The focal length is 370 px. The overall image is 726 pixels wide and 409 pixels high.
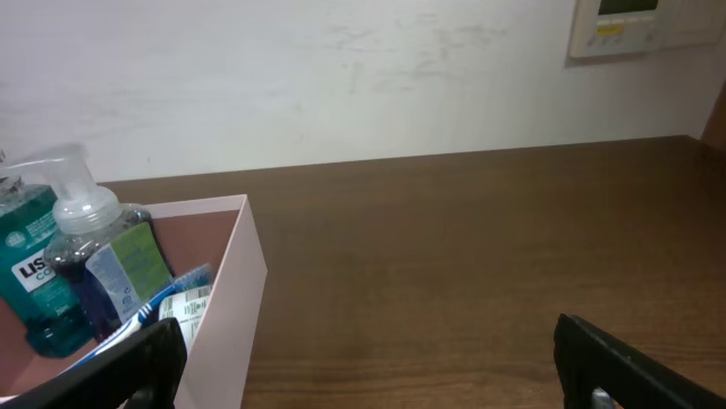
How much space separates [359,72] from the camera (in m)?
0.566

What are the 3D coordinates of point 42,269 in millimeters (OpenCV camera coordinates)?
(-242, 51, 278)

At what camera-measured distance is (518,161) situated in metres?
0.577

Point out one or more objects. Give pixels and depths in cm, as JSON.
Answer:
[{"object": "bottles", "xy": [33, 267], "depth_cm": 27.3}, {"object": "white wall", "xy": [339, 78], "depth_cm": 57.0}, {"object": "wall panel", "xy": [618, 27], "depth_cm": 54.4}, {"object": "container", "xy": [224, 312], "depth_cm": 24.7}]

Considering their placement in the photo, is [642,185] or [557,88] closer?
[642,185]

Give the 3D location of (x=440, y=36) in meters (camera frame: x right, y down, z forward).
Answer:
(0.121, -0.248, 0.547)

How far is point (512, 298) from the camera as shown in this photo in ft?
1.083

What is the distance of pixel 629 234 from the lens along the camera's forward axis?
397 millimetres

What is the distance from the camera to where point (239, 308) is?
0.927ft

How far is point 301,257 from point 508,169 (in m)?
0.344

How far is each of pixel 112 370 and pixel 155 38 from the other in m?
0.593

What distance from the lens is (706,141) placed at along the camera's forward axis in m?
0.625

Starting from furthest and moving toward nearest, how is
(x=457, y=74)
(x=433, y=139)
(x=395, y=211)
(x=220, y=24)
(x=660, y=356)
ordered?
(x=433, y=139) > (x=457, y=74) > (x=220, y=24) > (x=395, y=211) > (x=660, y=356)

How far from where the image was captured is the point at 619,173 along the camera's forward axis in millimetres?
521

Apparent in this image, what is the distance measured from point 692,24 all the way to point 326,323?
26.94 inches

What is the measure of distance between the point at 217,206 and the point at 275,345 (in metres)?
0.138

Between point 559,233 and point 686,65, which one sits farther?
point 686,65

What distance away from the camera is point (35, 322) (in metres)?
0.286
